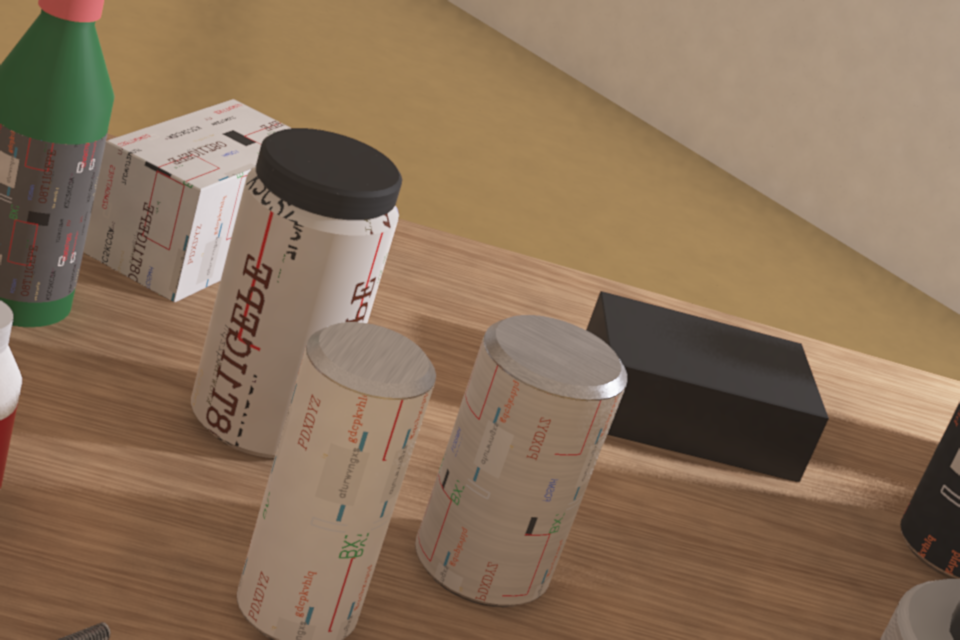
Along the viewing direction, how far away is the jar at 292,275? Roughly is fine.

78 cm

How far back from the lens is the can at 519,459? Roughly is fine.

74 cm

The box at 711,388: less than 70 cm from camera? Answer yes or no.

No

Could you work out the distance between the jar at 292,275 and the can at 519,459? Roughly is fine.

14 cm

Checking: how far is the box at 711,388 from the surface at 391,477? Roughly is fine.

30 cm

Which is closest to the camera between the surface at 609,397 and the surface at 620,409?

The surface at 609,397

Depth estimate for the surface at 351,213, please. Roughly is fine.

77 cm

